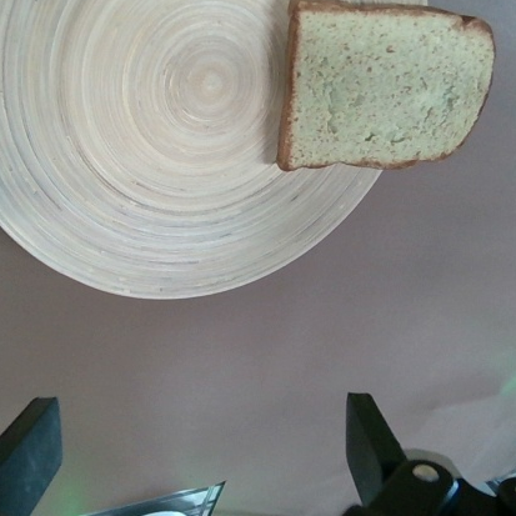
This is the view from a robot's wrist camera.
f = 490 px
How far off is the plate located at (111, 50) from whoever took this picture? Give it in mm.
approx. 281 millimetres
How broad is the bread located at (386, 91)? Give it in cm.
approx. 14.1 centimetres
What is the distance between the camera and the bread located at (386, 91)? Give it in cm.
approx. 32.7 centimetres
